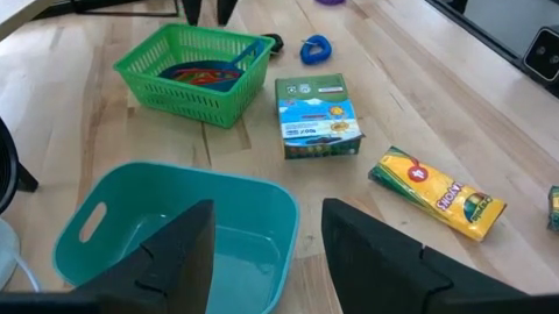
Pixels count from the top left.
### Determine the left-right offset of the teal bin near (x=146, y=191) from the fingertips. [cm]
Left by 8.4 centimetres.

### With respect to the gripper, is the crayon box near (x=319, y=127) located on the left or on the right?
Right.

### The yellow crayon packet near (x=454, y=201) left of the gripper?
No.

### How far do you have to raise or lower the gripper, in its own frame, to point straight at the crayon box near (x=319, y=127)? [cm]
Down by 4.8 centimetres.

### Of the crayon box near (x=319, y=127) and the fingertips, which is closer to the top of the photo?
The crayon box near (x=319, y=127).

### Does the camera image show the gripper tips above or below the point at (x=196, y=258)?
Above.

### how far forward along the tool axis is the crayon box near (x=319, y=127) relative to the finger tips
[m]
0.240 metres.

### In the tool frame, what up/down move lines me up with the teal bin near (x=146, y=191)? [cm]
Down by 8.4 centimetres.

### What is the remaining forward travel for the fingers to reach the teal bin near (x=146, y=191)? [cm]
18.0 centimetres.

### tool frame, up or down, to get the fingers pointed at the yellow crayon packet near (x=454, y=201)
Down.

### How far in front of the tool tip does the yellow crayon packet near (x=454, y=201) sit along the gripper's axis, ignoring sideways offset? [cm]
15.8 centimetres.

